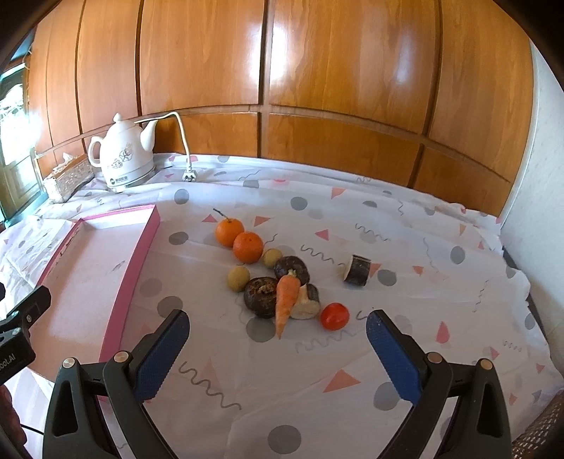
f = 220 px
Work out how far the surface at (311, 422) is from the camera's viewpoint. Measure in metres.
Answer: roughly 0.135 m
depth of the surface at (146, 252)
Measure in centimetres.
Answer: roughly 26.9 cm
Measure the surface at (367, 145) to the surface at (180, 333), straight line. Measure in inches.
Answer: roughly 19.8 in
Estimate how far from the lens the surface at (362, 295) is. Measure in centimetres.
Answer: roughly 24.9 cm
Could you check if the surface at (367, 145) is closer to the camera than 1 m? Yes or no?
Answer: yes
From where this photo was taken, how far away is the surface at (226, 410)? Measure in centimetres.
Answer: roughly 14.0 cm
